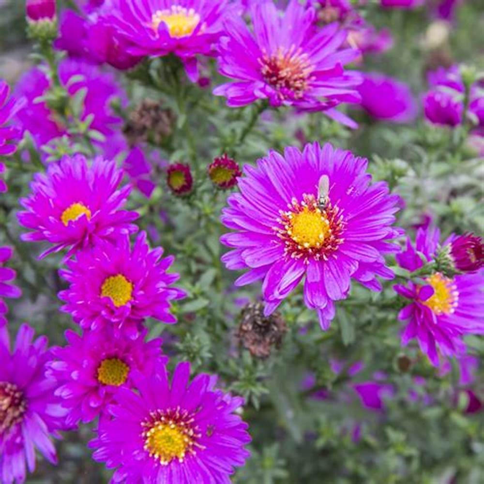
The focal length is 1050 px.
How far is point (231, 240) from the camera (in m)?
0.21
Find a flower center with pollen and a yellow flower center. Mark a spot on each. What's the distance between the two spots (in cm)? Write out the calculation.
Flower center with pollen: pixel (310, 229), depth ~ 21.5 cm
Yellow flower center: pixel (287, 71), depth ~ 23.9 cm
Gap in the image plane ~ 3.7 cm
Depth gap = 23.9 - 21.5 = 2.4 cm
Total distance = sqrt(gap in the image plane**2 + depth gap**2) = sqrt(3.7**2 + 2.4**2) = 4.4 cm
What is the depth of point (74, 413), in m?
0.21
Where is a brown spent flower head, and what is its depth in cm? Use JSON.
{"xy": [260, 330], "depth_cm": 23.8}
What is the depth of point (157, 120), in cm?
26.8
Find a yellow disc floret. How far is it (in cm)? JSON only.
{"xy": [176, 21], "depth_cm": 24.5}
